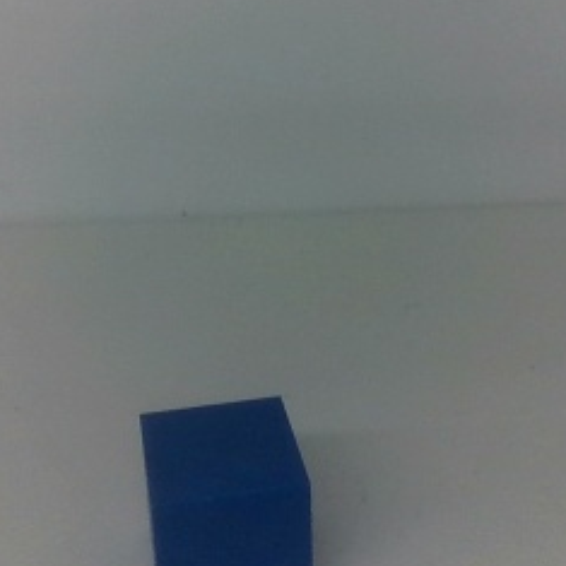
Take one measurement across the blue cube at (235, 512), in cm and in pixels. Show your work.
Actual size ≈ 4.7 cm
Endpoints: (152, 521), (308, 505)
Size in pixels = √((308 − 152)² + (521 − 505)²) = 157 px
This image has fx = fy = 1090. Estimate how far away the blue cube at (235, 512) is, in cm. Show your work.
Depth = focal length × actual size / size in pixels = 1090 × 4.7 / 157 = 32.6 cm
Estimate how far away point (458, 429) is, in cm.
44.5
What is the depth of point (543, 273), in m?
0.56
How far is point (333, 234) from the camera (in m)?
0.61
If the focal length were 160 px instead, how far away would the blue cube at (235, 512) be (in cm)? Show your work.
Depth = focal length × actual size / size in pixels = 160 × 4.7 / 157 = 4.8 cm
